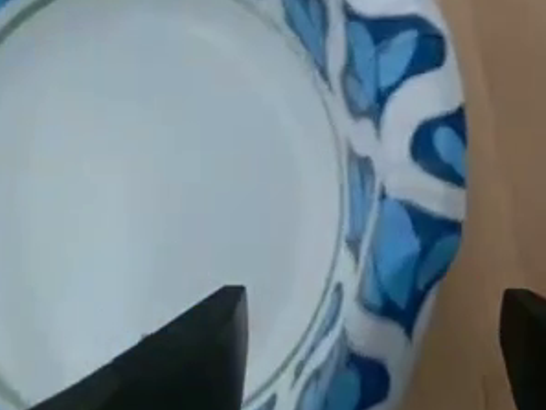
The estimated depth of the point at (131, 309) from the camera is 16.5 centimetres.
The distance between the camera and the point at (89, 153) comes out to 17.6 centimetres.
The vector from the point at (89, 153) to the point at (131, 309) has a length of 4.7 centimetres.
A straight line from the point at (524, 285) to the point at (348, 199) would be 4.5 centimetres long.
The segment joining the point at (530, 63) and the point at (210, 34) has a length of 8.4 centimetres.
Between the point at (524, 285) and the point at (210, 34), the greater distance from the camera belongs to the point at (210, 34).
